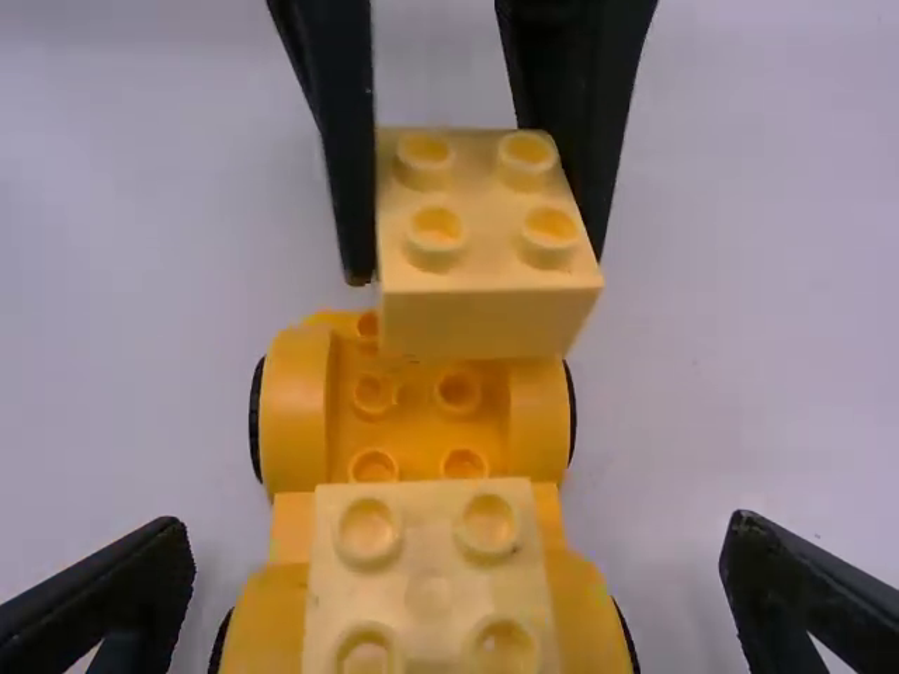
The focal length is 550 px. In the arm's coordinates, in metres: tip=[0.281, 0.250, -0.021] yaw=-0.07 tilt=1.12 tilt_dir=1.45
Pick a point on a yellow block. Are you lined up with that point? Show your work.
Yellow block: at (429, 583)
Going straight down, the gripper lands at: (455, 545)
Offset right in the picture ~ -0.005 m
Offset up in the picture ~ -0.011 m
Picture right, in the arm's axes = (cos(yaw), sin(yaw)) = (cos(-0.07), sin(-0.07)) = (0.998, -0.070)
Picture up, in the arm's axes = (-sin(yaw), cos(yaw)) = (0.070, 0.998)
Move = offset right * picture right + offset up * picture up = -0.005 * (0.998, -0.070) + (-0.011) * (0.070, 0.998) = (-0.006, -0.011) m
Goal = tip + move = (0.281, 0.250) + (-0.006, -0.011) = (0.275, 0.239) m
Distance to move = sqrt((-0.006)**2 + (-0.011)**2) = 0.013 m
Lined up (within 0.02 m)? 0.013 < 0.02, so yes
